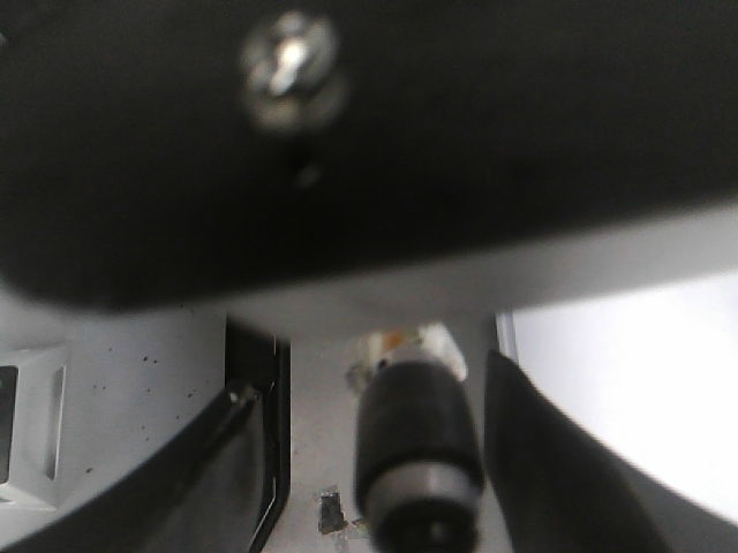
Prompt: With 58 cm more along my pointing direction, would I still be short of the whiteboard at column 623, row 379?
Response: No.

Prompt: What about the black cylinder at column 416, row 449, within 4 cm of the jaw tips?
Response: Yes.

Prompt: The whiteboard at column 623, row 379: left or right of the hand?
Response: right

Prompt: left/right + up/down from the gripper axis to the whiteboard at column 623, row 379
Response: 16.8 cm to the right / 13.7 cm down.

